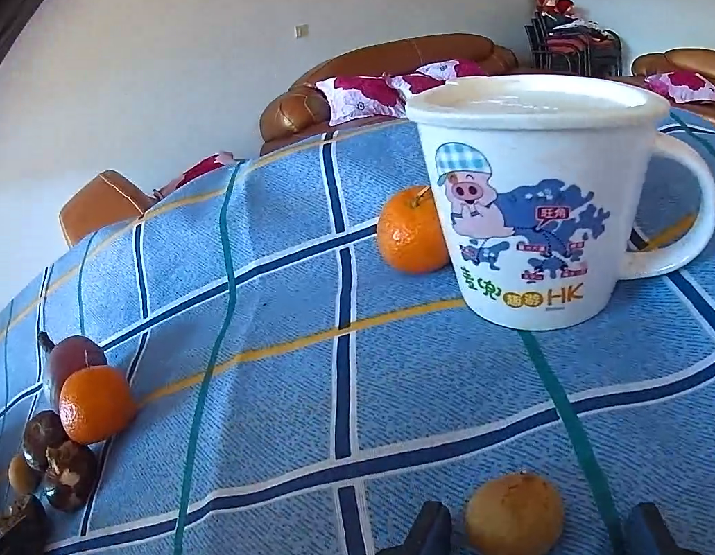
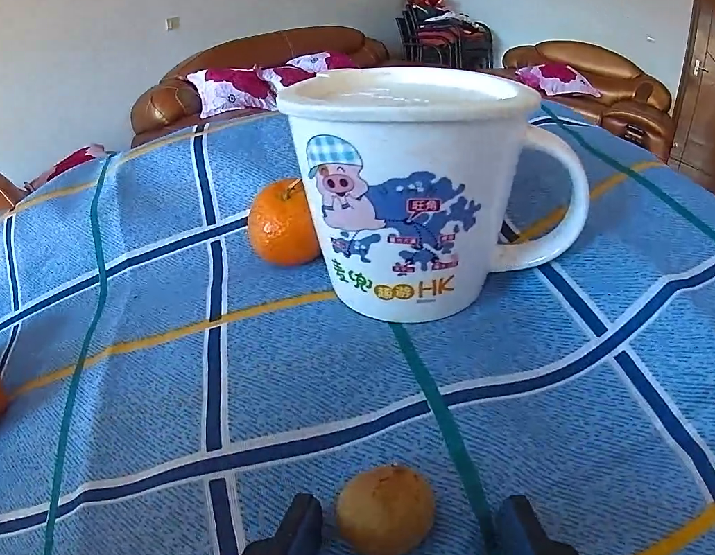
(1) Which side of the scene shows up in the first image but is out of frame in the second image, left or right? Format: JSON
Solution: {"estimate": "left"}
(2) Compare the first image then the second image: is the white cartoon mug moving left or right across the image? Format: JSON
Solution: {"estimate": "left"}
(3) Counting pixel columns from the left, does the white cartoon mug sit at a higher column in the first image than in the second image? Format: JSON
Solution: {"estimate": "yes"}
